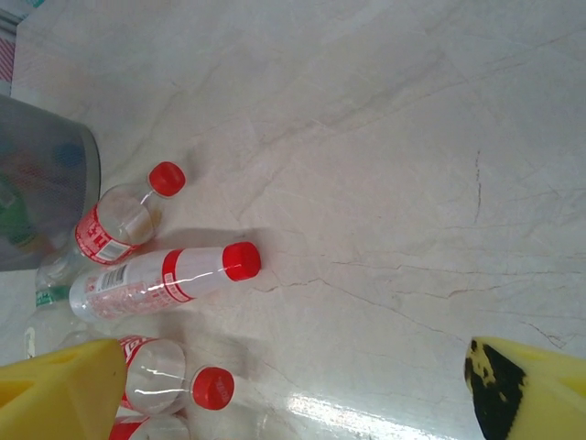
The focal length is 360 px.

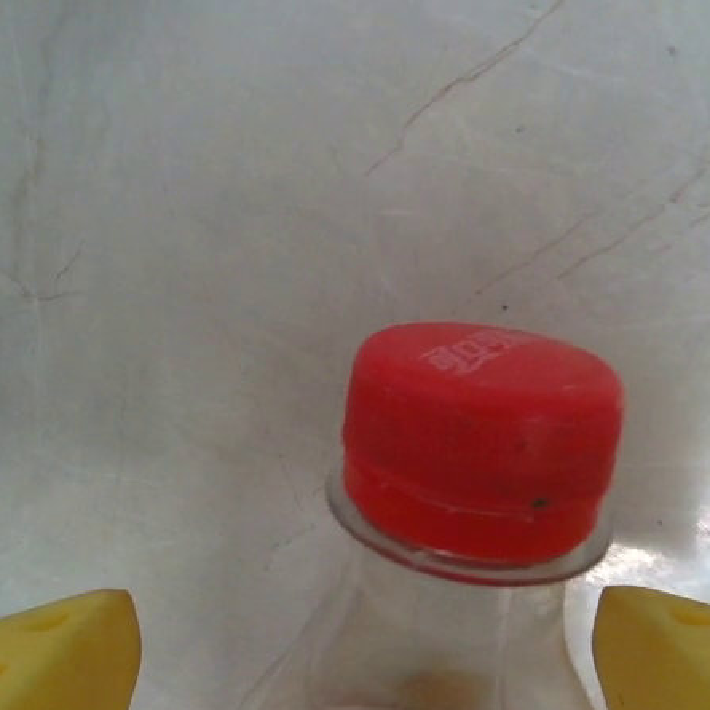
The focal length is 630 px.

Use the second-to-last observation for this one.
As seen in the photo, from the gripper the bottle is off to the left.
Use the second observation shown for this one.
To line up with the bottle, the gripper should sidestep right.
